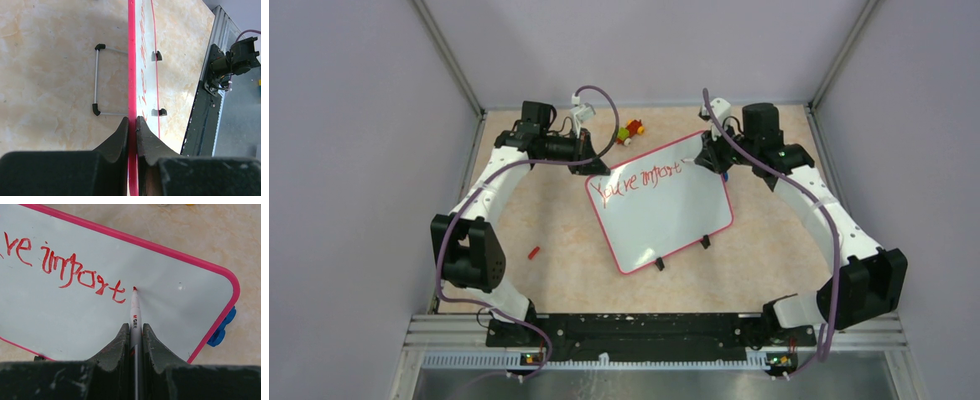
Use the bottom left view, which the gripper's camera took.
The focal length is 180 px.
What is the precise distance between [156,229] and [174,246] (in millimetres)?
59

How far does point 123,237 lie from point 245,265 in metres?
0.333

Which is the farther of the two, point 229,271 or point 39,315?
point 39,315

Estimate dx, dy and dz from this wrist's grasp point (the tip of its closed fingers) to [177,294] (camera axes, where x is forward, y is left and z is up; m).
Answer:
(0.029, -0.042, 0.030)

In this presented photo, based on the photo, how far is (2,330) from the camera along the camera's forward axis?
0.342 metres

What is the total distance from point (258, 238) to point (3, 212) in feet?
1.523

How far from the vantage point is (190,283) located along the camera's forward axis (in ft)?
0.548

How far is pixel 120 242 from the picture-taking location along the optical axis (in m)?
0.168

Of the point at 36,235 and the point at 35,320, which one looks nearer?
the point at 36,235

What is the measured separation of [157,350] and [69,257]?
0.504 ft

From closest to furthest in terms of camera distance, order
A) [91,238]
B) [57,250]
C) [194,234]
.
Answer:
1. [91,238]
2. [57,250]
3. [194,234]

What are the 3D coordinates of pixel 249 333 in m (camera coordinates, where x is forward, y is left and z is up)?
(0.350, -0.249, -0.066)

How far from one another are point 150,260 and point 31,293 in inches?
7.11

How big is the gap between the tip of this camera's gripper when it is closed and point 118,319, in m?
0.080

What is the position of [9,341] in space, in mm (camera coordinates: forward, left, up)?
(360, 236, -77)

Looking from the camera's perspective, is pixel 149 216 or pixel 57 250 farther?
pixel 149 216

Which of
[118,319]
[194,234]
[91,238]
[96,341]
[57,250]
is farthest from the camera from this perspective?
[194,234]

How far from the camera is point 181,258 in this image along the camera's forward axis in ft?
0.516

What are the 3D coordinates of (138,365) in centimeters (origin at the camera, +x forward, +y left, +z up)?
(9.2, -0.4, -3.3)

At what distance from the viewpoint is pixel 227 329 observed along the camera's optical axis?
355mm

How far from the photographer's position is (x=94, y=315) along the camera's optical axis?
237 mm

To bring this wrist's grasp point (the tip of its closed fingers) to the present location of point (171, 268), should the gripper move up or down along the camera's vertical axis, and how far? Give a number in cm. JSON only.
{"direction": "up", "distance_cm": 5.3}

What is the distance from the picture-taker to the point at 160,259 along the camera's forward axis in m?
0.164

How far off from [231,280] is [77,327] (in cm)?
21.1

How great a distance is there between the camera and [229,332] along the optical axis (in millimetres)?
354

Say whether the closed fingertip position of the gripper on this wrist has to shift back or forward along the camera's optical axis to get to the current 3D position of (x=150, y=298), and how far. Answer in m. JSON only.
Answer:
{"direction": "forward", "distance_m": 0.043}

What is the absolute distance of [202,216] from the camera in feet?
1.302
